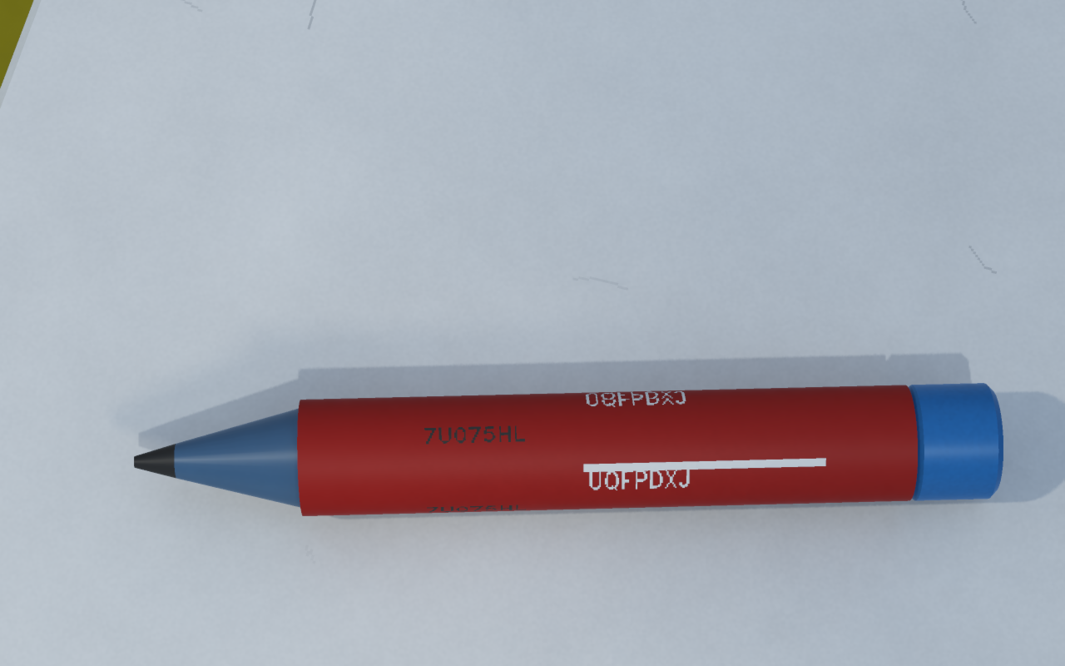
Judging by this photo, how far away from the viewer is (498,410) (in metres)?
0.364

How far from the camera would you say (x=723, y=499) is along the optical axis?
0.367 meters

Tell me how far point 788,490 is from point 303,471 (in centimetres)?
7.5

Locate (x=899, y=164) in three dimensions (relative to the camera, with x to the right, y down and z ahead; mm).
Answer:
(63, -29, 401)

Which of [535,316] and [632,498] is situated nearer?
[632,498]

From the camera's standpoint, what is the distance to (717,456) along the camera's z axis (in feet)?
1.188

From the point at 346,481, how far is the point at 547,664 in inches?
1.69

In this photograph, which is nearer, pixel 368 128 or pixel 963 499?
pixel 963 499

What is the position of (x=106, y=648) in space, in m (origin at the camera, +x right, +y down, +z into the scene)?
(-0.067, 0.050, 0.367)

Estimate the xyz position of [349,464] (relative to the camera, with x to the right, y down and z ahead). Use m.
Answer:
(-0.028, 0.020, 0.361)

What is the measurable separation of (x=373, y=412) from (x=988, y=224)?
111mm

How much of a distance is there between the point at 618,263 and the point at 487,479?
0.051 meters

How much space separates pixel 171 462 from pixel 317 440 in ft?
0.080

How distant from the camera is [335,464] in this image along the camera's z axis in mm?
361

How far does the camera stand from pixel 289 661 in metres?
0.367

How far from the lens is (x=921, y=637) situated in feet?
1.213

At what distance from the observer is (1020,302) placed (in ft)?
1.285

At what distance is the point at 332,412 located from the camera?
0.364 m

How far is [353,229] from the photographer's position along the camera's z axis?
395mm

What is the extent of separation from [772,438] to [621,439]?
0.023 m
